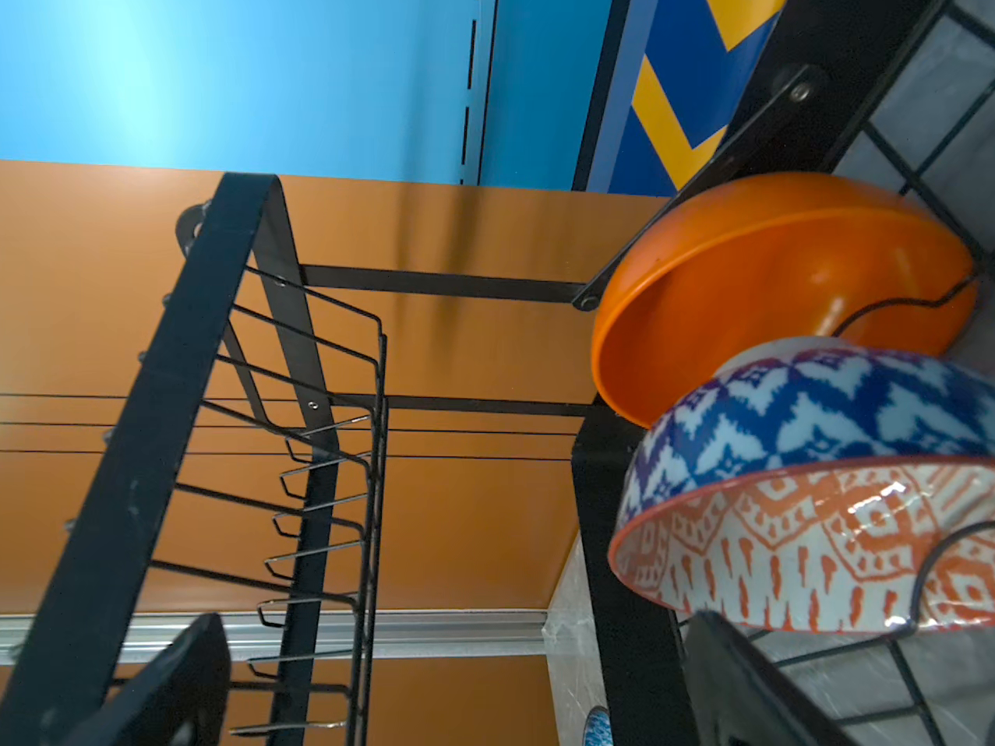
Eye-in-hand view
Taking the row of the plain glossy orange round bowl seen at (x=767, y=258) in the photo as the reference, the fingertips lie below it.
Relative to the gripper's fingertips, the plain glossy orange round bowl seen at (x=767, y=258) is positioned 4.4 inches right, 1.1 inches up and 4.5 inches forward.
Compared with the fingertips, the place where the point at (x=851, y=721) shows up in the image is lower.
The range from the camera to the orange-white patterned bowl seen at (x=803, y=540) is 7.3 inches.
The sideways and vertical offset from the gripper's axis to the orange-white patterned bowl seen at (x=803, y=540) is 4.9 inches right and 2.2 inches down.
